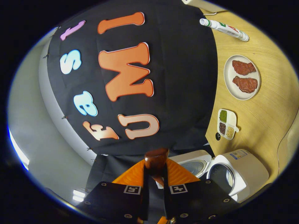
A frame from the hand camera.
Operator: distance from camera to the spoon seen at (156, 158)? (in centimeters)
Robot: 10.1 centimeters from the camera.
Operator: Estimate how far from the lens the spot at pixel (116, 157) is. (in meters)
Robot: The spot at pixel (116, 157) sits about 0.981 meters away.
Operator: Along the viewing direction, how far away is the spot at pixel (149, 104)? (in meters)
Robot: Maybe 0.638 meters.
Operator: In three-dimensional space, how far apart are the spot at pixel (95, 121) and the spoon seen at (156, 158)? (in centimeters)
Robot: Just about 72.6 centimeters.
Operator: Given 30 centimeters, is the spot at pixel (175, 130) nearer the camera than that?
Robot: No
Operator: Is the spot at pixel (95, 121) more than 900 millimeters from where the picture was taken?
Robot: No
